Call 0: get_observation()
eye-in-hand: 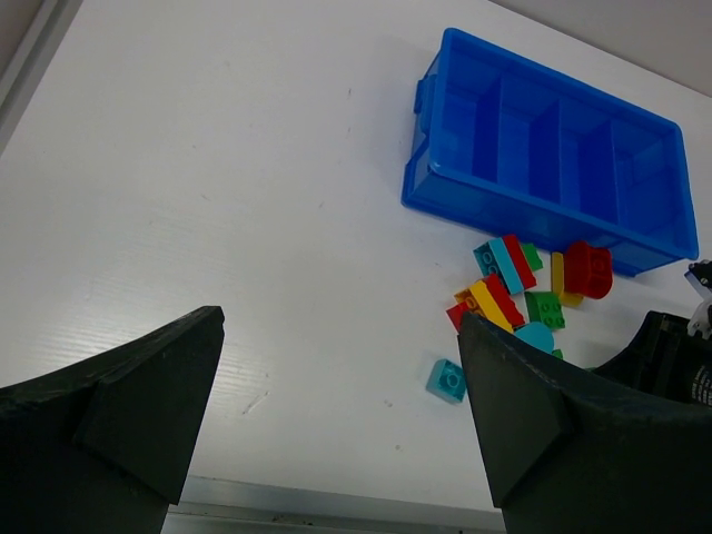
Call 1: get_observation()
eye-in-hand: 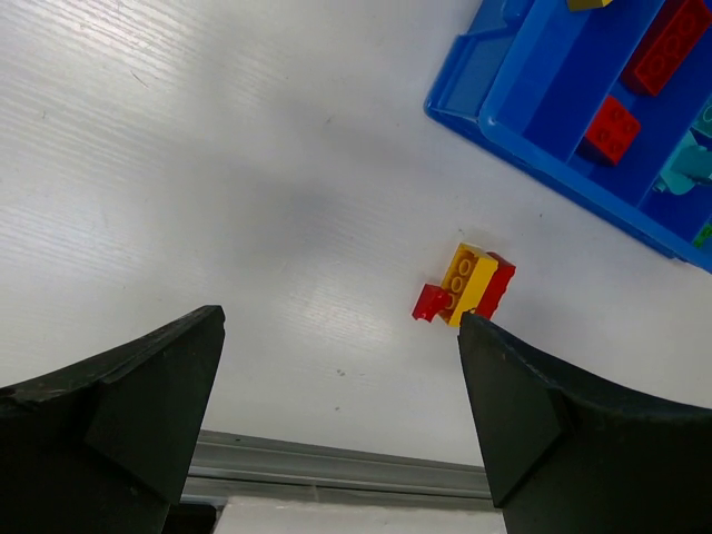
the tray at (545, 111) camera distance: 32.2 cm
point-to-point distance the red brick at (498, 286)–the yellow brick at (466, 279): 3.0 cm
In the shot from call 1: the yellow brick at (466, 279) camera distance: 35.3 cm
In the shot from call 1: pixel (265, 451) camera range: 40.1 cm
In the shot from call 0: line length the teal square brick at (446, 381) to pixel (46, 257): 37.2 cm
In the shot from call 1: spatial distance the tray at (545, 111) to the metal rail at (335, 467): 37.4 cm
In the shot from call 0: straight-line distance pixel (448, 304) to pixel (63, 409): 42.7 cm
